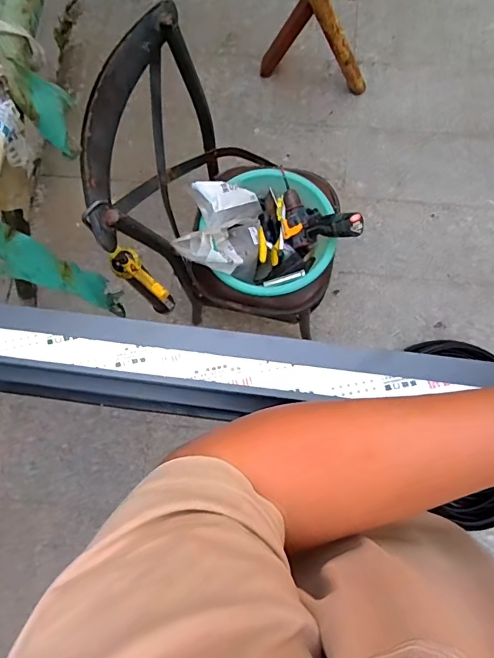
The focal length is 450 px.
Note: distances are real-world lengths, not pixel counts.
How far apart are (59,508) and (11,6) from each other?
1.33m

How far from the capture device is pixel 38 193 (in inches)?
67.93

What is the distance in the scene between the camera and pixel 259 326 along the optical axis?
1.57 meters

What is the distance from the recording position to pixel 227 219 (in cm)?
104.1

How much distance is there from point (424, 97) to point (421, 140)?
0.18m

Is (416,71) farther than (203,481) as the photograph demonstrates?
Yes

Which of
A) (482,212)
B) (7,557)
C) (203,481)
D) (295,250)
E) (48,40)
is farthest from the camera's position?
(48,40)

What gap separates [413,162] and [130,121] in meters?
1.09

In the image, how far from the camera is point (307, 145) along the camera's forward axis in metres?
1.77

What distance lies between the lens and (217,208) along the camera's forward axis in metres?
1.02

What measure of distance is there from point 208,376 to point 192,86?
80.0cm

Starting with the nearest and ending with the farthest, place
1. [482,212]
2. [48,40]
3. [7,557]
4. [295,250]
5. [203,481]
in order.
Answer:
[203,481] < [295,250] < [7,557] < [482,212] < [48,40]

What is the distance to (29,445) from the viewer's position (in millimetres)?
1496

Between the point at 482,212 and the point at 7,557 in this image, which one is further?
the point at 482,212

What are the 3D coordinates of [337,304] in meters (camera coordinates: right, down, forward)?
(0.315, -0.085, 1.577)

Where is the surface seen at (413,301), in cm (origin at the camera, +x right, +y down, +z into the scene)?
(58.0, -9.6, 157.1)

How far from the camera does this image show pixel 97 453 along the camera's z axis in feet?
4.88

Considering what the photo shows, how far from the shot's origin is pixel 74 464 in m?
1.47

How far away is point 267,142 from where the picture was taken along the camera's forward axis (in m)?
1.75

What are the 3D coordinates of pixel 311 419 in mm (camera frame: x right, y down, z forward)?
(41, 58, 290)

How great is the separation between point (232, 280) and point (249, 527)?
0.83 meters

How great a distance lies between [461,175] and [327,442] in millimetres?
1698

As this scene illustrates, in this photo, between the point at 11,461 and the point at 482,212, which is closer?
the point at 11,461
